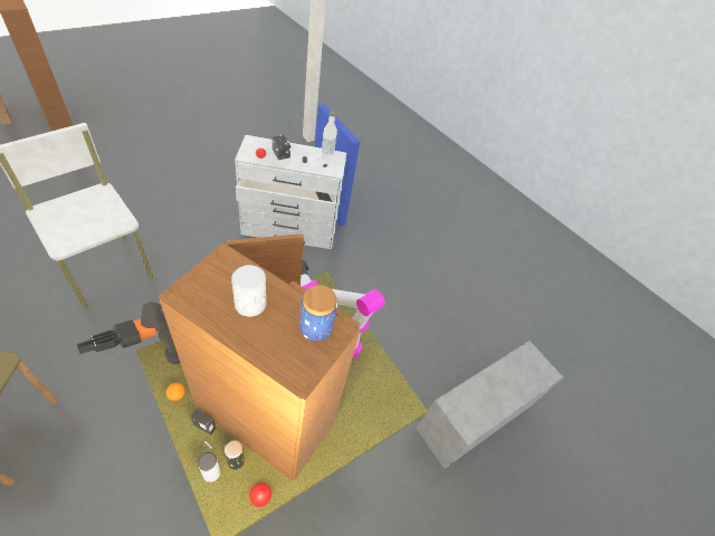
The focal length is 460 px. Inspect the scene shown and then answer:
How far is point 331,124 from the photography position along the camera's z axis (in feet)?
8.483

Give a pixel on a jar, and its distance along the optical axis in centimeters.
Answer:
[317, 313], 97.5 centimeters

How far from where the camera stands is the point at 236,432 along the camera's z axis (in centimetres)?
149.0

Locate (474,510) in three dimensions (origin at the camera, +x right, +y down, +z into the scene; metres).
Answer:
(0.571, 1.189, 2.245)

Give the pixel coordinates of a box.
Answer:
(203,422)

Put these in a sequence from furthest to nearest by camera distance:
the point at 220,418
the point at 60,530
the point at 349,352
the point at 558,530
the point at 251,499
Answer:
1. the point at 558,530
2. the point at 60,530
3. the point at 220,418
4. the point at 251,499
5. the point at 349,352

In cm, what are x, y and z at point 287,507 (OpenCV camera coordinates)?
(-32.5, 111.6, 213.8)

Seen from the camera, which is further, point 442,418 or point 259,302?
point 442,418

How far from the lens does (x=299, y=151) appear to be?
2.771 metres

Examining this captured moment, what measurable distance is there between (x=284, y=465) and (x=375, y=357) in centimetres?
55.1

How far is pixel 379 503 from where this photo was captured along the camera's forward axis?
220.5cm

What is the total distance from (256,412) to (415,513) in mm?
1373

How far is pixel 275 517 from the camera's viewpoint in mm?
2105

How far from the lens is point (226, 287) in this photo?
1122 mm

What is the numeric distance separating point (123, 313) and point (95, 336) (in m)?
1.137

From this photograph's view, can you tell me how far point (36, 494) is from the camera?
2029mm

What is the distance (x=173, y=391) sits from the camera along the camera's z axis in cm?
154.7

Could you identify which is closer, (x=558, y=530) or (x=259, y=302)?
(x=259, y=302)

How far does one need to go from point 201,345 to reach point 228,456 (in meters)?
0.452

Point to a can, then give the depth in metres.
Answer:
[209, 467], 1.344 metres
